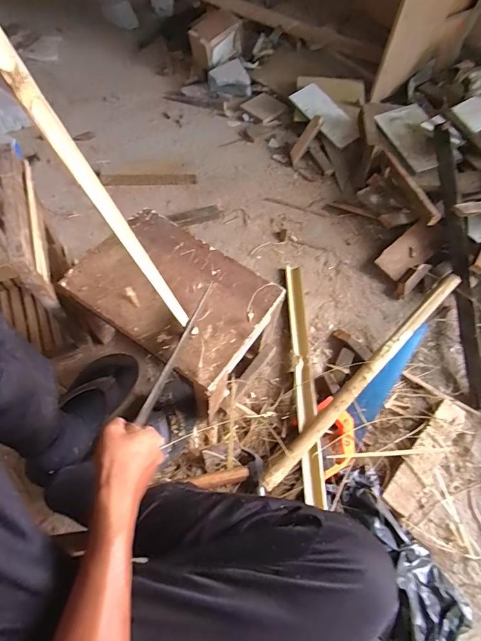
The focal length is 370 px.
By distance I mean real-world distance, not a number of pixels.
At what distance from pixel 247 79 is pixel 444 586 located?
149.6 centimetres

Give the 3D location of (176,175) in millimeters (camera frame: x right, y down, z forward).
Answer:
(-183, -416, 1053)

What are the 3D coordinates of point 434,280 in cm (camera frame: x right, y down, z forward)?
(48.2, -9.9, 91.5)

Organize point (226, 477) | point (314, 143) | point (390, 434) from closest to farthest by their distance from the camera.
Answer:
1. point (226, 477)
2. point (390, 434)
3. point (314, 143)

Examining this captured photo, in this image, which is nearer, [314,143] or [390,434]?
[390,434]

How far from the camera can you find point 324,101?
1197 mm

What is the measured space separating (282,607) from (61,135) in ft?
1.552

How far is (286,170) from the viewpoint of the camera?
113.0 cm

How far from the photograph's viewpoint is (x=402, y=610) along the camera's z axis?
58.3 cm

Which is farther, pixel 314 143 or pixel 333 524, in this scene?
pixel 314 143

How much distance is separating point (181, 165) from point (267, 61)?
0.639 m

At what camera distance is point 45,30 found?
5.298ft

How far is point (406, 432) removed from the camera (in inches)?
29.44

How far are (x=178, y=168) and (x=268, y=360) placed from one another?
0.634 meters

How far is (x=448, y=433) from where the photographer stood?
755 millimetres

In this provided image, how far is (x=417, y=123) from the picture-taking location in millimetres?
1084

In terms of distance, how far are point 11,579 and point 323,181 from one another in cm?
111.3

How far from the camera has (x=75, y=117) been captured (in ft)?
4.028

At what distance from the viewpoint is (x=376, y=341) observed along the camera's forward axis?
2.786ft

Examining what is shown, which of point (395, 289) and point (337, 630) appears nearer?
point (337, 630)

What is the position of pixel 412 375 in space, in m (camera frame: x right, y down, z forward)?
(0.393, 0.125, 0.840)

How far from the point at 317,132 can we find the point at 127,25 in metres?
1.029

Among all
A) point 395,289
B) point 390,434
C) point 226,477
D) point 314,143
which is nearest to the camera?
point 226,477
